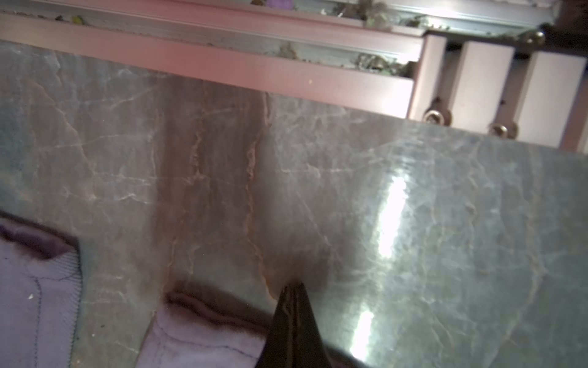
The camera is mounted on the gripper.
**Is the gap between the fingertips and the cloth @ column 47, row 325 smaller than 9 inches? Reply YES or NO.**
YES

